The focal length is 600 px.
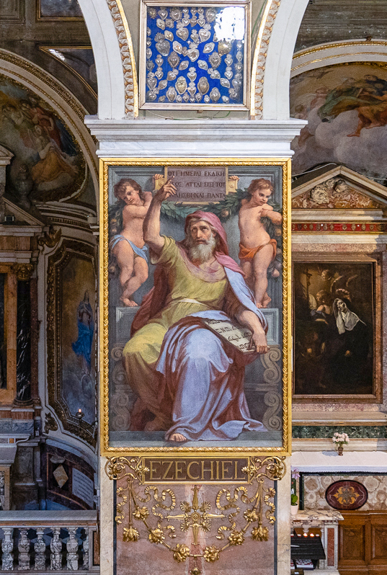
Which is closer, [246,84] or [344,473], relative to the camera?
[246,84]

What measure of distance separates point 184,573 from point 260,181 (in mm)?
3476

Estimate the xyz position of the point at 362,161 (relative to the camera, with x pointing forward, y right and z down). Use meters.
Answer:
(10.39, 2.91, -2.16)

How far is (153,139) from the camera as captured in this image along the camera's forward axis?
17.0ft

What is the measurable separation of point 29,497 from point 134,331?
7337 millimetres

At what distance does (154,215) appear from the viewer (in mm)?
5207

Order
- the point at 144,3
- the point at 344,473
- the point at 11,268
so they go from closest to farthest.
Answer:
the point at 144,3 → the point at 344,473 → the point at 11,268

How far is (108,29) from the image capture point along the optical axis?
16.9 feet

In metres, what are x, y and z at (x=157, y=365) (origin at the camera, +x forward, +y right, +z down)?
(5.23, -0.31, 0.68)

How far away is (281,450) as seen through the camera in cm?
524

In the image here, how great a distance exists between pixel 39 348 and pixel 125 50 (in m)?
7.45

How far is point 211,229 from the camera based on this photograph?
5.23 meters

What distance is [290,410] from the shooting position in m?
5.23

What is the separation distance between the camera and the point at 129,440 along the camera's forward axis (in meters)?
5.23

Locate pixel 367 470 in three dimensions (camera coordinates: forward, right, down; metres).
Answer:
(9.30, 2.68, 2.81)

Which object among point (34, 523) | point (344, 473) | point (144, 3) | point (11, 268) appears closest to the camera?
point (144, 3)

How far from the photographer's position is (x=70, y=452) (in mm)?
10875

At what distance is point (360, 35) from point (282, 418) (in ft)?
18.0

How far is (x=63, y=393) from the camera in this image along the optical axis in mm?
11289

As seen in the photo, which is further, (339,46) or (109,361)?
(339,46)

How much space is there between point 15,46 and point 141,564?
6.89 meters

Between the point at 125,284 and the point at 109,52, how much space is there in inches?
78.3

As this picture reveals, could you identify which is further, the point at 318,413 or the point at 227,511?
the point at 318,413
